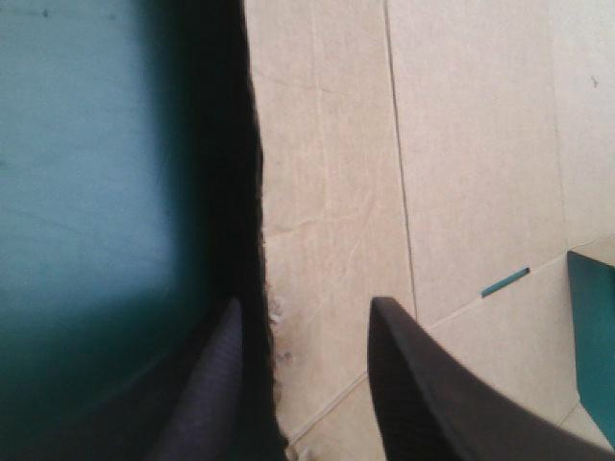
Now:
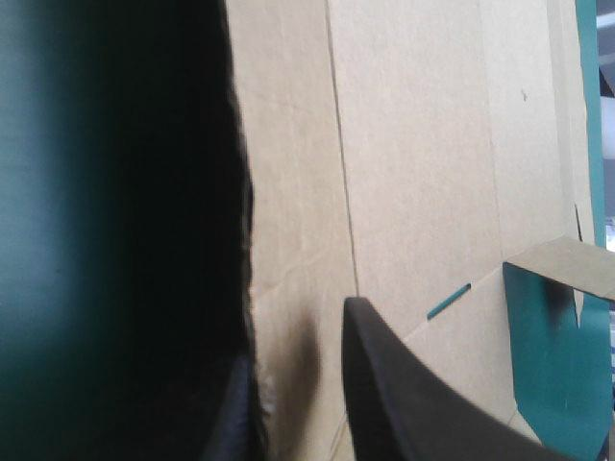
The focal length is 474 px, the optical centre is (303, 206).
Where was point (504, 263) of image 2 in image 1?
[569, 252]
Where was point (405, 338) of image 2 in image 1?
[458, 312]
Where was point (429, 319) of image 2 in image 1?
[483, 296]
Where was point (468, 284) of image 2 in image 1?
[527, 268]
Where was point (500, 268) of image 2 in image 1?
[563, 256]
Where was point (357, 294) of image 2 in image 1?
[410, 260]
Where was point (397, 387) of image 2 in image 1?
on the gripper
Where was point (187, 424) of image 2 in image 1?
on the gripper
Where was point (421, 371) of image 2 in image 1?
on the gripper
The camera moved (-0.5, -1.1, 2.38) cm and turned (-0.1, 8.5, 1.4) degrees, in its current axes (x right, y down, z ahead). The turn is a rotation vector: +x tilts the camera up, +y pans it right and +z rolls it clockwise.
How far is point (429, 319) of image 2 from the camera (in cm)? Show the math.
Match in image 1: (483, 296)
Lens distortion: small
Without the rotation = (483, 296) rotated by (0.1, -8.5, -1.4) degrees = (408, 288)
Shift in y = 288 - 319 = -31 px
Pixels from centre = 288 - 206 = 82 px
Depth = (focal length × move down - pixels from centre × move ahead) / shift = (474 × (-1.1) - 82 × 2.38) / (-31) = (-521.4 - 195.16) / (-31) = -716.56 / (-31) = 23.1 cm
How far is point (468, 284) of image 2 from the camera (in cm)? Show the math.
Match in image 1: (527, 268)
Lens distortion: small
Without the rotation = (527, 268) rotated by (0.1, -8.5, -1.4) degrees = (447, 259)
Shift in y = 259 - 284 = -25 px
Pixels from centre = 259 - 206 = 53 px
Depth = (focal length × move down - pixels from centre × move ahead) / shift = (474 × (-1.1) - 53 × 2.38) / (-25) = (-521.4 - 126.14) / (-25) = -647.54 / (-25) = 25.9 cm
